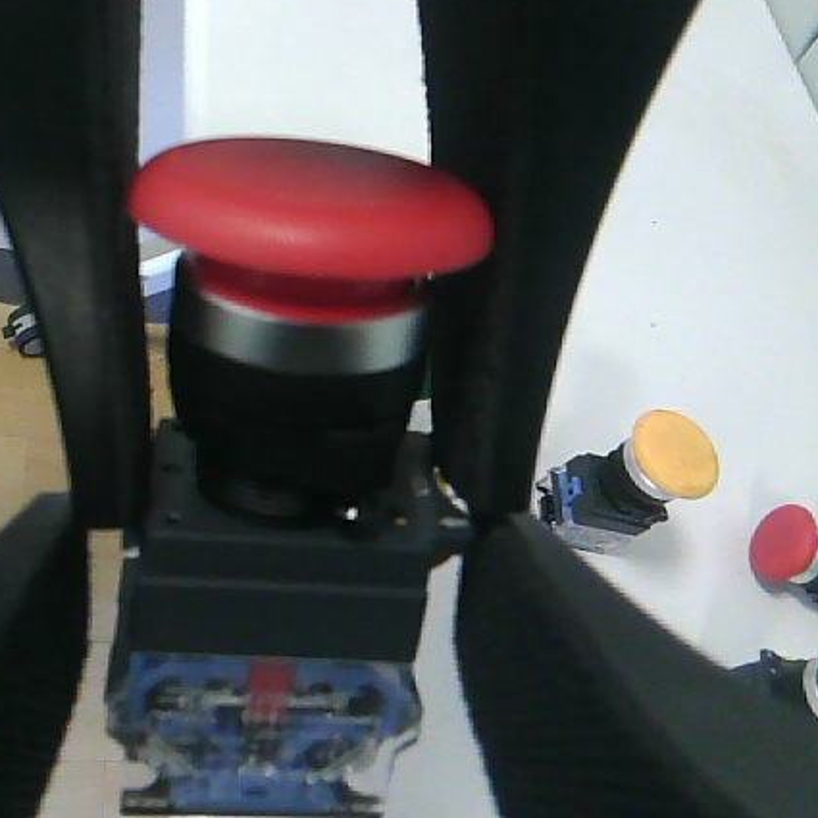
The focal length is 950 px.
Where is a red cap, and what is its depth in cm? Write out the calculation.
Pixel: (784, 539)
Opposite edges: (785, 505), (785, 580)
Apparent span = 580 − 505 = 75 px
True span ≈ 3.6 cm
Depth = focal length × true span ÷ apparent span = 950 × 3.6 ÷ 75 = 45.6 cm
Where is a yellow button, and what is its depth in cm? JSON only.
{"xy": [676, 457], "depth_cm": 37.6}
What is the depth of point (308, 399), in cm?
9.8
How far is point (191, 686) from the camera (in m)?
0.114
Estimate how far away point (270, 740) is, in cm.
11.9
